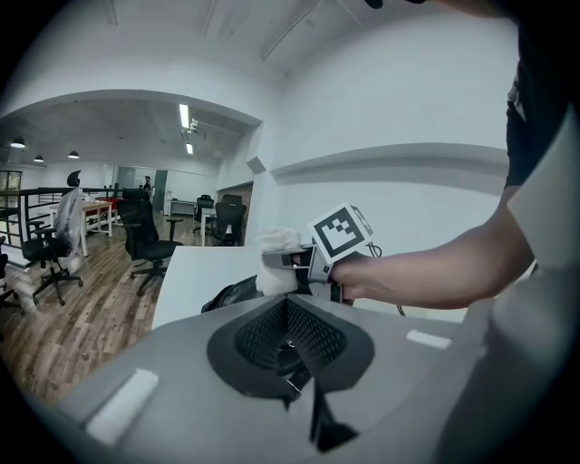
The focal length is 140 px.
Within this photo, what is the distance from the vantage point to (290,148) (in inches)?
49.65

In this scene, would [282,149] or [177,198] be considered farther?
[177,198]

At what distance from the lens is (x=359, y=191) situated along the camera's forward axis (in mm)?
860

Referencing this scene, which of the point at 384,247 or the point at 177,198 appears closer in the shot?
the point at 384,247

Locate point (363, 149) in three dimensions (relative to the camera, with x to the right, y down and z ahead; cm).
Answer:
(46.2, -47.4, 67.1)

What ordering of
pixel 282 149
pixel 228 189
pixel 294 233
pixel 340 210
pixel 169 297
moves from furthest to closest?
pixel 228 189, pixel 282 149, pixel 169 297, pixel 294 233, pixel 340 210

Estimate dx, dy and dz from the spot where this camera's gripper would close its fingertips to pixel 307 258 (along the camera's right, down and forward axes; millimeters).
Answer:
(27, -7, 102)

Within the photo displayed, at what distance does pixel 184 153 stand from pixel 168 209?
2299 millimetres

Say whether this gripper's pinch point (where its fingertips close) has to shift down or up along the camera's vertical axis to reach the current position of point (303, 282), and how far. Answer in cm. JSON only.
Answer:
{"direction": "down", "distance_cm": 5.6}

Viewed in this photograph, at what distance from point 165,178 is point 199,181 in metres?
1.37

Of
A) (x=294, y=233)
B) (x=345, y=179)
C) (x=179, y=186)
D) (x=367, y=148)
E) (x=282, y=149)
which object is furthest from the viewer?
(x=179, y=186)

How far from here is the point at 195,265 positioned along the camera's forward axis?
53.1cm

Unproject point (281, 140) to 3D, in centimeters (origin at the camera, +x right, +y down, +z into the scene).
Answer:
(-4.5, -103.9, 141.6)

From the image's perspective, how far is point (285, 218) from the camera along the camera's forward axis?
1.54 meters

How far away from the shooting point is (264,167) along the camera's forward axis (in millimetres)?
1573

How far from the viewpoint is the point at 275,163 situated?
1474mm

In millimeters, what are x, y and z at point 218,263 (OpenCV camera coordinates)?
(-312, 159, 596)

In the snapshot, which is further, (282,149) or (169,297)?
(282,149)

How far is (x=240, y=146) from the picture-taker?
314.6 cm

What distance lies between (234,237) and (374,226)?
85.70 inches

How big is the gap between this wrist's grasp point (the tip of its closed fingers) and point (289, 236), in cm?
15.2

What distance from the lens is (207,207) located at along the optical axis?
3.61m

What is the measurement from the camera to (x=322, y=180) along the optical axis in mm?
1132

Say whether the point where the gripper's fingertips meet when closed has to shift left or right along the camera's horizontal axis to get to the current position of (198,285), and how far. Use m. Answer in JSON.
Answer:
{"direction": "left", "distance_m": 0.309}

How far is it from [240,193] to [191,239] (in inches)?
65.61

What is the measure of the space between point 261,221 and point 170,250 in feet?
3.61

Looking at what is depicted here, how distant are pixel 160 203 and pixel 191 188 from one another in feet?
4.48
